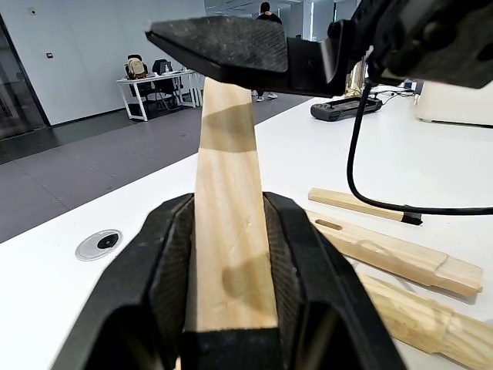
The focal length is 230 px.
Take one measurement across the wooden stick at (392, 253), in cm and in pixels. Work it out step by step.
Physical span ≈ 3.7 cm
Opposite edges: (387, 271), (397, 239)
Span in the image = √((397 − 387)² + (271 − 239)²) = 34 px
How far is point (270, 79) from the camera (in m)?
0.113
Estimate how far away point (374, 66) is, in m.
0.115
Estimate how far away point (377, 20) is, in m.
0.117
